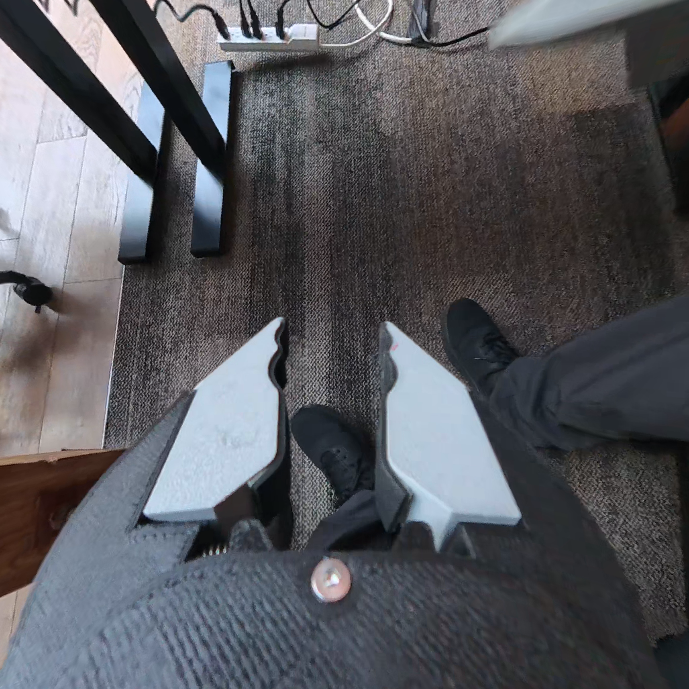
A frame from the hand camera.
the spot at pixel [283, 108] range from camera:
86.5 cm
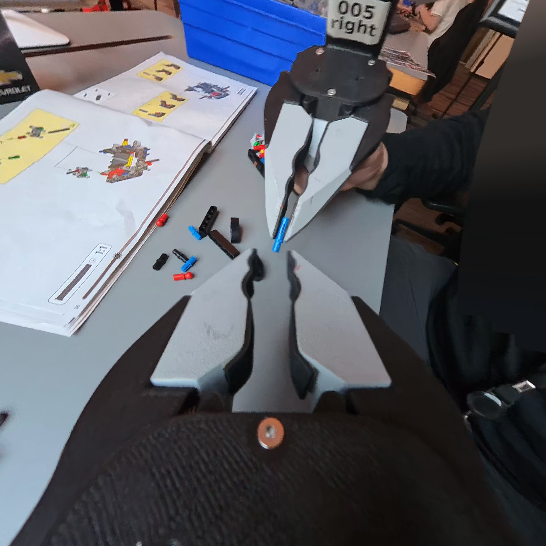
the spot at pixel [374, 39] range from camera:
16.3 cm
